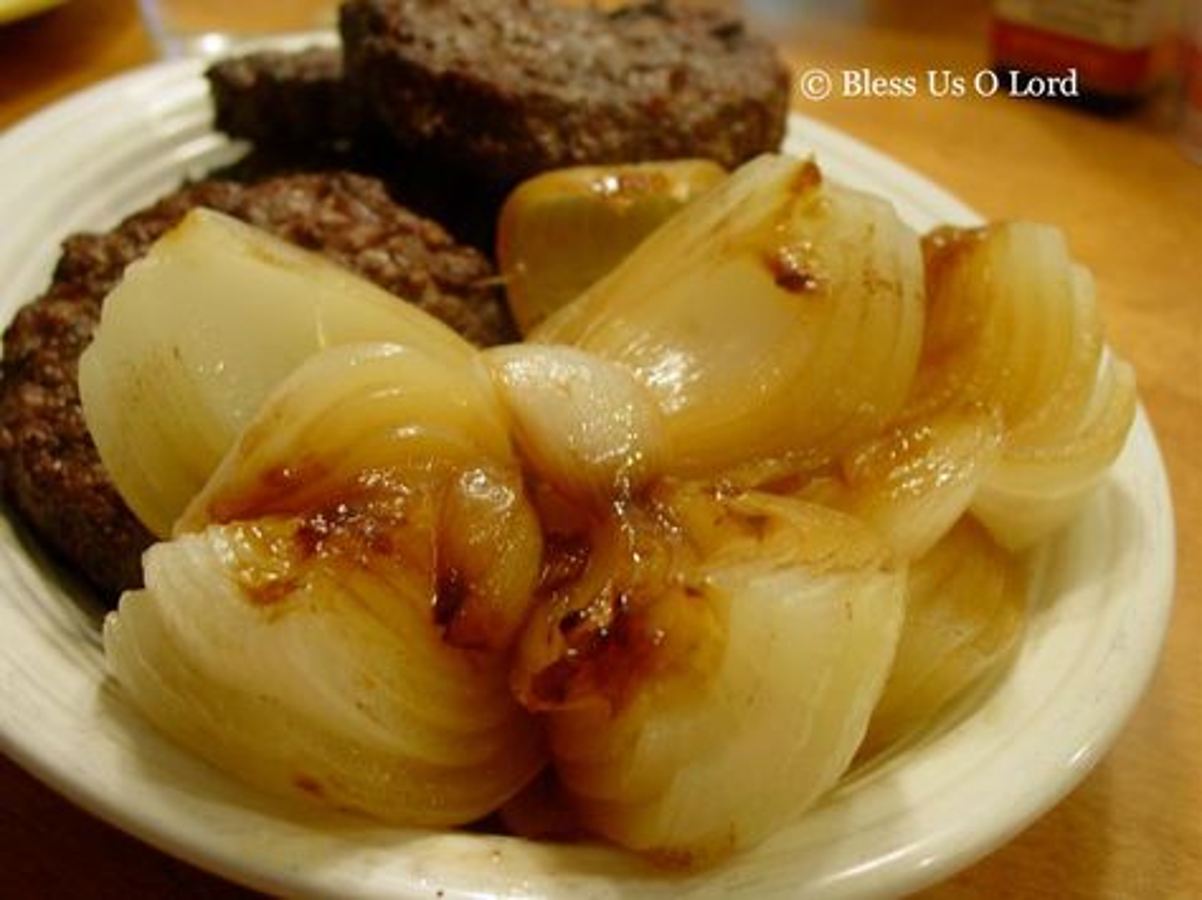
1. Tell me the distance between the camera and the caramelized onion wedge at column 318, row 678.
That's 32.2 centimetres.
